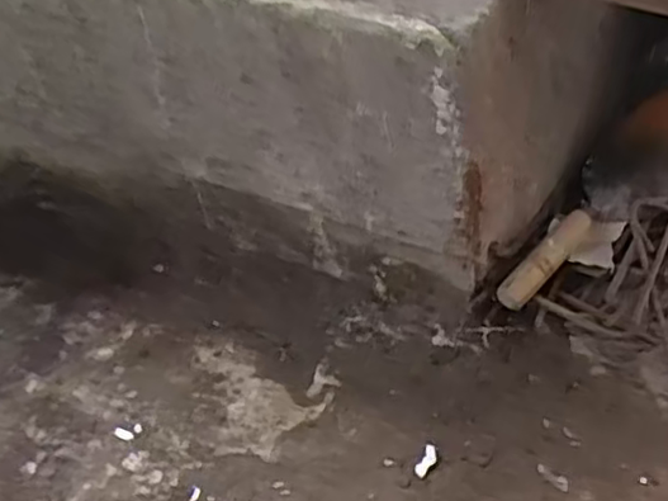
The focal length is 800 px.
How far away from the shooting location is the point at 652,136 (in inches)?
30.45

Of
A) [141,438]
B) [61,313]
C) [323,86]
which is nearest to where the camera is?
[323,86]

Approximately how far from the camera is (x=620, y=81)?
0.855 meters

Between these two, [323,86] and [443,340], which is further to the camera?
[443,340]

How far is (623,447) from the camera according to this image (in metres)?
0.624

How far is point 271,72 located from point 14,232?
0.431m

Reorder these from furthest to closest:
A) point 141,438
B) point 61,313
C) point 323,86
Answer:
point 61,313 → point 141,438 → point 323,86

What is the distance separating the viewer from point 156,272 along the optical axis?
89.4 cm

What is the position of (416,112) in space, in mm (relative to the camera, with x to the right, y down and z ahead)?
(65, -101, 609)

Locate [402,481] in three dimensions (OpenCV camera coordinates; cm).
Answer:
(5.8, 19.3, 66.1)

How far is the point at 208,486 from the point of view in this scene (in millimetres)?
700

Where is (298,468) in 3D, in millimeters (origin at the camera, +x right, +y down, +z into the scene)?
(-27, 187, 697)

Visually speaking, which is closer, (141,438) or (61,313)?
(141,438)

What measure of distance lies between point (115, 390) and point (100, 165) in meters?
0.254

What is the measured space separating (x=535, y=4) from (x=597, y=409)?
335 millimetres

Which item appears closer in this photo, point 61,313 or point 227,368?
point 227,368

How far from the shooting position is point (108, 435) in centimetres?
75.9

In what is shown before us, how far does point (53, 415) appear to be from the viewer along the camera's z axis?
78.7 centimetres

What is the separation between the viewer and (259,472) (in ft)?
2.294

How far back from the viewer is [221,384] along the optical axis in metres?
0.776

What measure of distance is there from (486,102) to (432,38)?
0.074 metres

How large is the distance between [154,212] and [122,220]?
50mm

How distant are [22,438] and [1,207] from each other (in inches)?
12.99
